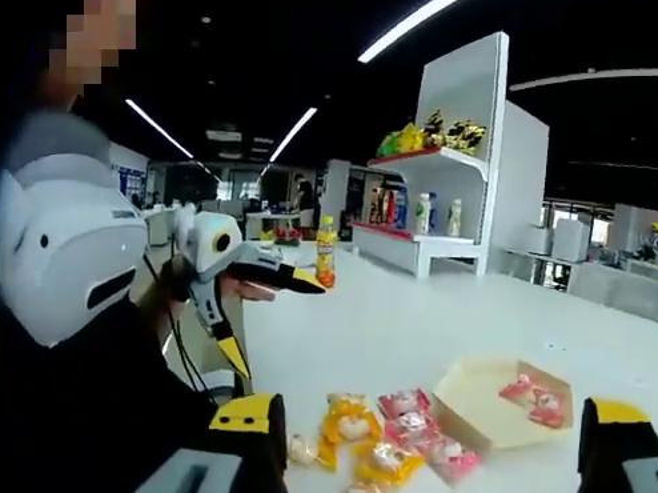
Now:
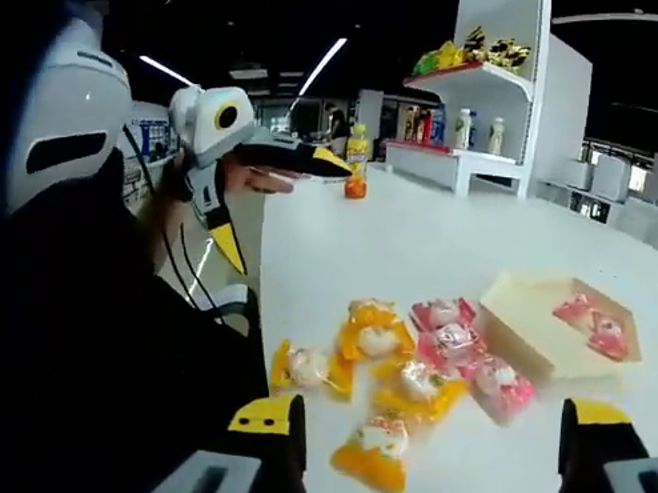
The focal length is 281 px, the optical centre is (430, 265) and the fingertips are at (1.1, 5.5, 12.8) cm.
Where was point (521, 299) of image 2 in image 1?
[470, 385]
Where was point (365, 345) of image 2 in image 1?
[344, 431]
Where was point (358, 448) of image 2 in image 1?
out of view
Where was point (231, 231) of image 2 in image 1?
[234, 343]
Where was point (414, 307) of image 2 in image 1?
[380, 398]
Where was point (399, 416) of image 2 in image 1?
[373, 482]
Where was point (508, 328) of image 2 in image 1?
[455, 414]
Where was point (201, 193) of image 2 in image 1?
[204, 306]
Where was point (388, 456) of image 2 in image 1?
out of view
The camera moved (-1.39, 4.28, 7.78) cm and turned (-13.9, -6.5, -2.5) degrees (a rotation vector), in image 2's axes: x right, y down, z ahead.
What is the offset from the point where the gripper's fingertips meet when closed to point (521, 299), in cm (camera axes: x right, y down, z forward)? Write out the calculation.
In image 1: (470, 385)
Lens distortion: small
Corrected for the turn = (470, 385) rotated by (13.9, 6.5, 2.5) degrees = (496, 314)
Parallax in x = 496 - 521 = -25 px
Pixels from centre = 496 - 430 = 66 px
Depth = (focal length · move right - pixels from centre · move ahead) / parallax = (281 · (-1.39) - 66 · 7.78) / (-25) = (-390.59 - 513.48) / (-25) = -904.07 / (-25) = 36.2 cm
Right of the camera ≈ 12.2 cm
Down from the camera ≈ 4.5 cm
Offset = (right, down, depth) - fingertips = (12.2, 4.5, 36.2) - (1.1, 5.5, 12.8) = (11.1, -1.0, 23.4) cm
Would the fingertips close on that exact spot? no
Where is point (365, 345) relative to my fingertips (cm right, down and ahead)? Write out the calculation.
In image 1: (344, 431)
Lens distortion: too large to triangulate
Estimated depth ≈ 23.5 cm
Right of the camera ≈ -5.7 cm
Down from the camera ≈ 7.0 cm
Offset = (right, down, depth) - fingertips = (-5.7, 7.0, 23.5) - (1.1, 5.5, 12.8) = (-6.8, 1.5, 10.7) cm
Would the fingertips close on that exact spot? no
